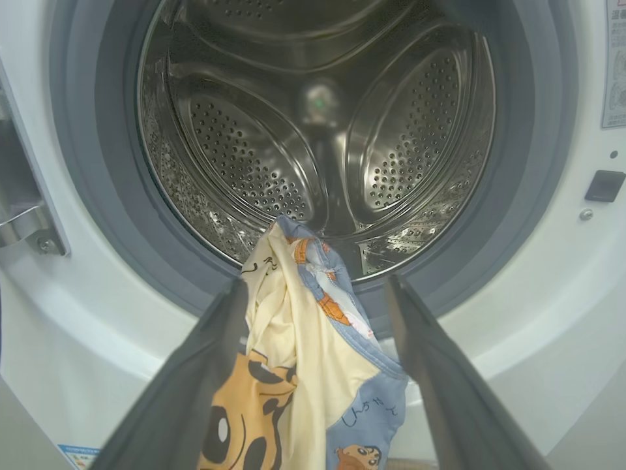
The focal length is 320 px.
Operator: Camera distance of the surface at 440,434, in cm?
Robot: 6.3 centimetres
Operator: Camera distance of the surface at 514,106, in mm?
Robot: 213 millimetres
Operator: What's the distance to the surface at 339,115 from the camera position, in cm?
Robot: 55.0 centimetres
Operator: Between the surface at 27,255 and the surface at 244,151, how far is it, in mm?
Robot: 383 millimetres
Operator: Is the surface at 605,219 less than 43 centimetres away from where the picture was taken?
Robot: yes
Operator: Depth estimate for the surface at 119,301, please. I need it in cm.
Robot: 27.4 centimetres
